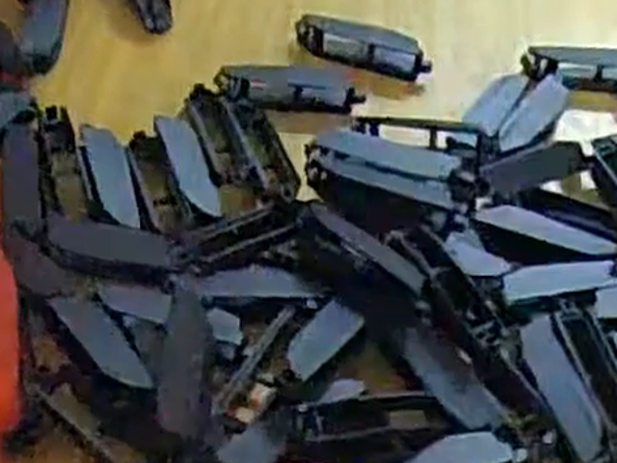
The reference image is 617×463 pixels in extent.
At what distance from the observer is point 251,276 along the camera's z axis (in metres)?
0.432

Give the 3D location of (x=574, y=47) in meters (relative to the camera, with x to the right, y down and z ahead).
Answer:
(0.145, -0.100, 0.561)

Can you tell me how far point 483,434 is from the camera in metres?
0.394

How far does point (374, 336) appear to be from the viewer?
41.2 centimetres

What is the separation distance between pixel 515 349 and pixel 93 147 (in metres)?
0.218

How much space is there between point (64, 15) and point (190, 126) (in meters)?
0.119

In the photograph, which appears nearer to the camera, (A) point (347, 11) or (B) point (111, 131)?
(B) point (111, 131)

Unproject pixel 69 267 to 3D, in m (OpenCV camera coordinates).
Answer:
(-0.101, 0.015, 0.426)

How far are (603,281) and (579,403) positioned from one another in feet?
0.220

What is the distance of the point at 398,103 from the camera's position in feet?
1.723

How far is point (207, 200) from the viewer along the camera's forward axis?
0.460 metres

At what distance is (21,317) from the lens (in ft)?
1.313

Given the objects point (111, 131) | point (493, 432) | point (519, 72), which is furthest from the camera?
point (519, 72)

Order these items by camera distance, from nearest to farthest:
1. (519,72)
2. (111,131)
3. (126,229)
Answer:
(126,229), (111,131), (519,72)

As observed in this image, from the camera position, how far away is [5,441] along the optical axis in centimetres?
37.9

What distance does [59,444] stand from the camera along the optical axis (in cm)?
38.6

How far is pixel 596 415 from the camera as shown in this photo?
15.90 inches

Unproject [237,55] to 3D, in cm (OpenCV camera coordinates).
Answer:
(-3.9, -9.5, 54.9)

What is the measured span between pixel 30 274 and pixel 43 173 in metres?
0.066

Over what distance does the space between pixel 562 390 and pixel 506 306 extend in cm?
4.3

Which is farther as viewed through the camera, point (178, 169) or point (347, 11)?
point (347, 11)

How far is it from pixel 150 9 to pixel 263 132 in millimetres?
117

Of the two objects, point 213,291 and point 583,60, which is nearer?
point 213,291
